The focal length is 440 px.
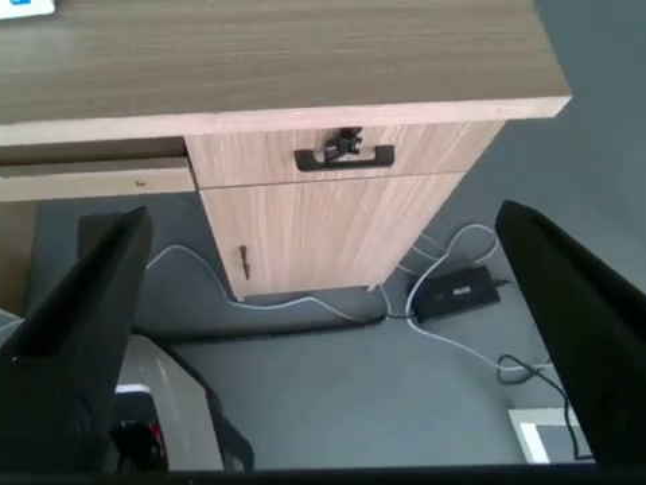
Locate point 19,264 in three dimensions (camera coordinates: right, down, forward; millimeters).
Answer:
(-670, 49, 918)

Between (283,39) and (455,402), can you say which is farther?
(455,402)

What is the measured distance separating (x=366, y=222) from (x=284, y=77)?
0.304 m

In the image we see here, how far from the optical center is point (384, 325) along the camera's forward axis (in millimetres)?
1062

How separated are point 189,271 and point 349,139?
0.723m

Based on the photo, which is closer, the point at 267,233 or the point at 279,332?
the point at 267,233

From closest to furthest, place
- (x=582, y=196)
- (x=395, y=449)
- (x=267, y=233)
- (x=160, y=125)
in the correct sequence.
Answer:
(x=160, y=125) → (x=267, y=233) → (x=395, y=449) → (x=582, y=196)

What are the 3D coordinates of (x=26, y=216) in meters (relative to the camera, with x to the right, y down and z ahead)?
(-0.670, -0.060, 0.941)

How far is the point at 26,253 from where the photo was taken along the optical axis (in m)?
0.933

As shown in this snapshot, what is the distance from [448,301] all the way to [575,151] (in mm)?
652

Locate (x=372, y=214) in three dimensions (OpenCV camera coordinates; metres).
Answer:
(0.067, -0.039, 0.618)

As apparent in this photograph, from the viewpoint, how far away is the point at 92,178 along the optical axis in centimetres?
44.0

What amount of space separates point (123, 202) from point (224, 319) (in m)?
0.371

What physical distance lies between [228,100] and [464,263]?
91.0cm

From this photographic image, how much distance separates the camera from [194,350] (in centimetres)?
98.2

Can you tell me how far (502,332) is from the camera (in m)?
1.095

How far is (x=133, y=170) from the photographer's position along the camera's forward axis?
1.427 ft

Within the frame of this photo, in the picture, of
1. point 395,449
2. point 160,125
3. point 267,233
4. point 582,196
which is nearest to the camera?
point 160,125

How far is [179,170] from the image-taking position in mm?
449

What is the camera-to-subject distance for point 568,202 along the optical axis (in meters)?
1.259

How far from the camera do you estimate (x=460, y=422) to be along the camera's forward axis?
39.44 inches

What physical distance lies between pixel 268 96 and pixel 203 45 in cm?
8.2
